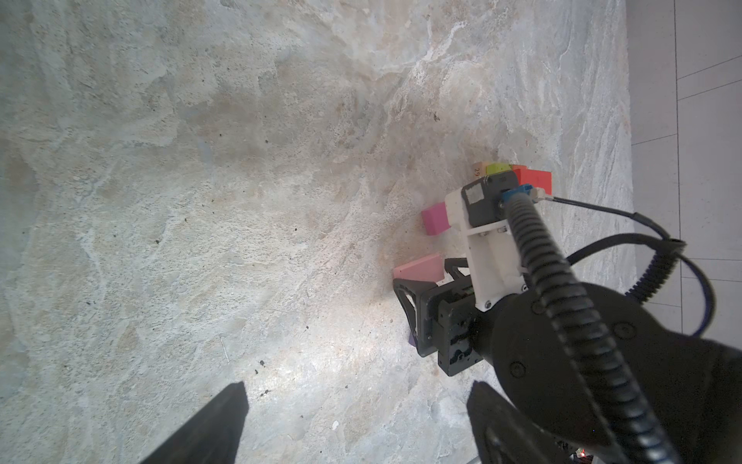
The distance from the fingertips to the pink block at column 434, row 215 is 0.244 m.
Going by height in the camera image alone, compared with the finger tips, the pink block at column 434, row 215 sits higher.
